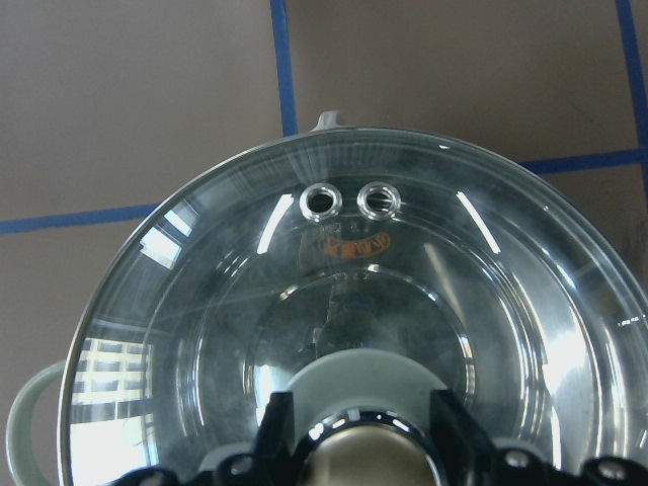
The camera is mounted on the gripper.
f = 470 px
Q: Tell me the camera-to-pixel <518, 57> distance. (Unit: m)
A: 0.326 meters.
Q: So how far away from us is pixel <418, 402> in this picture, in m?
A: 0.154 meters.
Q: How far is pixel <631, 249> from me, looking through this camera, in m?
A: 0.313 meters.
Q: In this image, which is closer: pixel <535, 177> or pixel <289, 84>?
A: Pixel <535, 177>.
